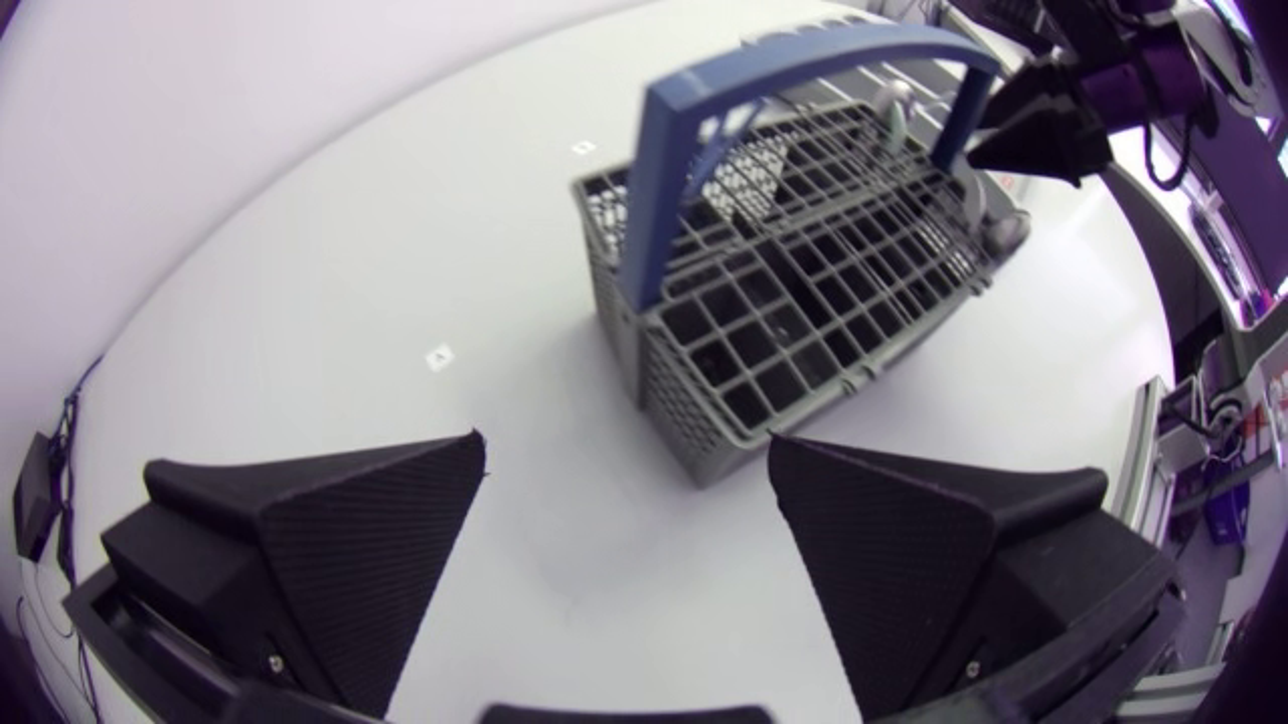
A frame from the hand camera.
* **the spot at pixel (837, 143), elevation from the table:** 11.9 centimetres
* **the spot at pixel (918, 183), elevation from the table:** 12.1 centimetres
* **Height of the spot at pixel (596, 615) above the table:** 0.0 centimetres
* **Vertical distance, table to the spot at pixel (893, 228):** 11.4 centimetres
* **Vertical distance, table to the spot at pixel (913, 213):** 11.6 centimetres
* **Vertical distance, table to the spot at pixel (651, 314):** 11.3 centimetres
